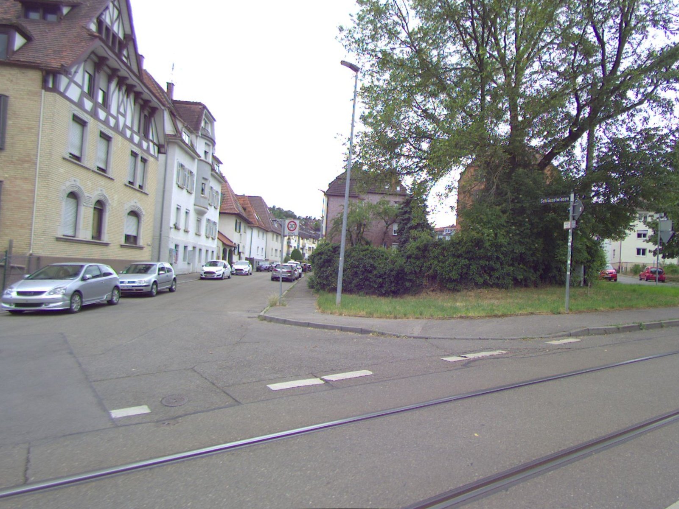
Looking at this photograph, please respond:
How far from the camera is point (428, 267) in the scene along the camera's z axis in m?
17.3

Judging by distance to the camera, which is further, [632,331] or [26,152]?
[26,152]

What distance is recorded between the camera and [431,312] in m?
10.7

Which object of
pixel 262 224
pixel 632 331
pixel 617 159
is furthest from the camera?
pixel 262 224

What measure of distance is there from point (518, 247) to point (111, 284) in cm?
1516

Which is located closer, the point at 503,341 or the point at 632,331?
the point at 503,341

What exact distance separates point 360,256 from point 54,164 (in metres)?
13.0

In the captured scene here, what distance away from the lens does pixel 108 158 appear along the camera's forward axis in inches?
838

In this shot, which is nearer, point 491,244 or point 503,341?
point 503,341

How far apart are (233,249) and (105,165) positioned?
3364cm

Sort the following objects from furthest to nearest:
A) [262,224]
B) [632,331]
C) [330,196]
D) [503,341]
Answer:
[262,224], [330,196], [632,331], [503,341]

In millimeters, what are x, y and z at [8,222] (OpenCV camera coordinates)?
(-12759, -1169, 16442)

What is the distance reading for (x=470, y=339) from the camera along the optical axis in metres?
8.13

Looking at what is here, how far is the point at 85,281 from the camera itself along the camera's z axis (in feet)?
42.2

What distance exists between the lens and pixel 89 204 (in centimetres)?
1978

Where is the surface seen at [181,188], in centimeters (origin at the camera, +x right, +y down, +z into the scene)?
(-1215, -490, 3253)

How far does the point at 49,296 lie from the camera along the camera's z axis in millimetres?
11498

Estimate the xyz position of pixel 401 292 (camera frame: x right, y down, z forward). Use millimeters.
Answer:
(2746, 1608, 18447)

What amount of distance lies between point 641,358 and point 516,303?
512 cm

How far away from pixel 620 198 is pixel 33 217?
22.4 m

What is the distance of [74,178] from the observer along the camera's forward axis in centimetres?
1849

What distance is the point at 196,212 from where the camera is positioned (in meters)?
36.8

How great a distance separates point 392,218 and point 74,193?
49.4 m
